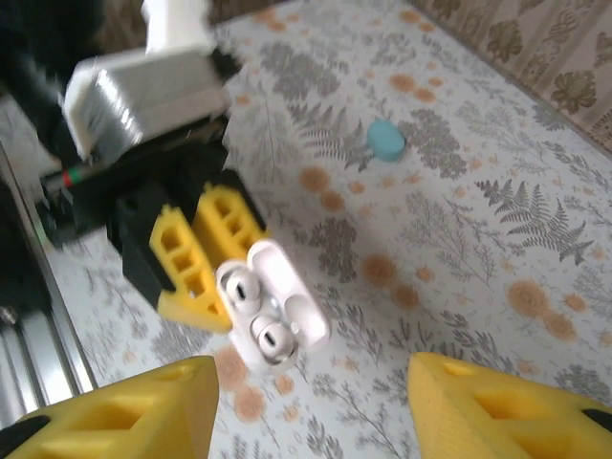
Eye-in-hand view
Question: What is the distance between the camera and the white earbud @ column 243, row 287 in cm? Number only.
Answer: 17.3

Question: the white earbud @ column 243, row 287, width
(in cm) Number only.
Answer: 1.6

